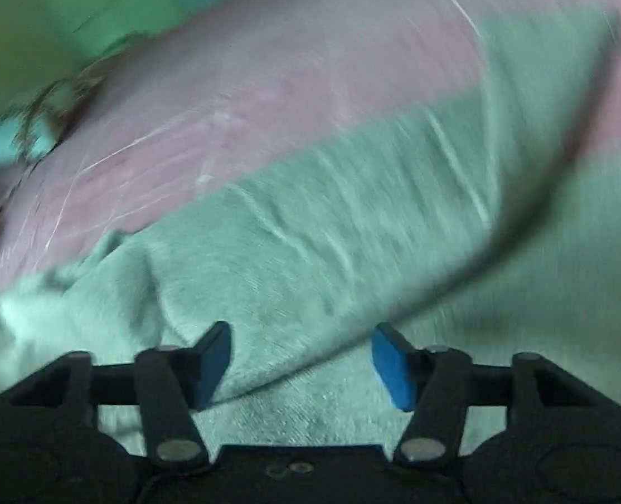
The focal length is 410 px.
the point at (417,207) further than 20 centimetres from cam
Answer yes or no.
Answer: Yes.
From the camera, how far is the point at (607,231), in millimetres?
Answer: 203 millimetres.
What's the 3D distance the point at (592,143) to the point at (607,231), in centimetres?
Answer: 8.4 centimetres.
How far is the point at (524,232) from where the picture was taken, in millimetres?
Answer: 233 millimetres.
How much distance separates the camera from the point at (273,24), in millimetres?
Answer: 716 millimetres.
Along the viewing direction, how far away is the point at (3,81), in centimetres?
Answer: 121.4 centimetres.
